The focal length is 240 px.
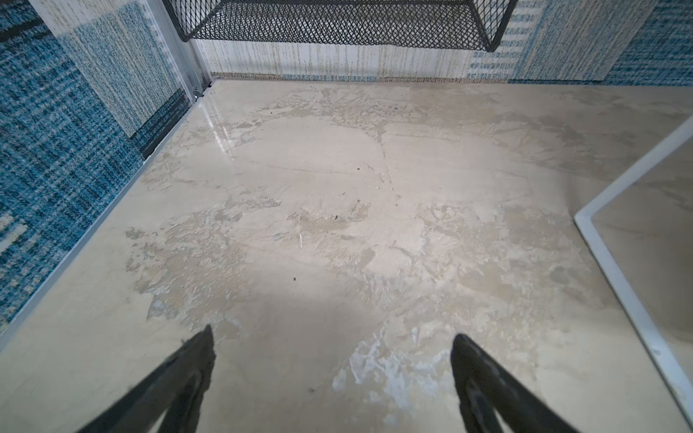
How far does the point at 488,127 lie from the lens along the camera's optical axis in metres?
0.29

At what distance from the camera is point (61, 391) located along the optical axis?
0.15 metres

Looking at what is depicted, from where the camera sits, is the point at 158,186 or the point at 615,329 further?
the point at 158,186

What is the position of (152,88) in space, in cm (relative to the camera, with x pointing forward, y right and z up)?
(34.8, -25.8, 16.2)

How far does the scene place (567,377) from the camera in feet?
0.46

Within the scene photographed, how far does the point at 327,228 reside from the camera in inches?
8.25

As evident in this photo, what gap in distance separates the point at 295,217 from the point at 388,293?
9.9 cm

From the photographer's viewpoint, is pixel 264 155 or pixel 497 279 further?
pixel 264 155

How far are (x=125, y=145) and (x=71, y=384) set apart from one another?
267 millimetres

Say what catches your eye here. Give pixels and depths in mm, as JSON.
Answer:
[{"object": "shelf leg", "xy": [614, 270], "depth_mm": 175}]

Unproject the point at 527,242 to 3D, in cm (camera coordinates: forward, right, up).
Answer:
(19.4, 15.6, -2.5)

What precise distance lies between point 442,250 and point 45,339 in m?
0.29

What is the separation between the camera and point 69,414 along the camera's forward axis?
139 mm

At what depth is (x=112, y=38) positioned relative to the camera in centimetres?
28.8

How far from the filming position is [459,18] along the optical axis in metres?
0.28

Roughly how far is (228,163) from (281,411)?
21.6 cm

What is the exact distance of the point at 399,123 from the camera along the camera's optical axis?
297mm

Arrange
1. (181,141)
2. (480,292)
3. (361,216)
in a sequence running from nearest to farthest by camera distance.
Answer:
(480,292)
(361,216)
(181,141)
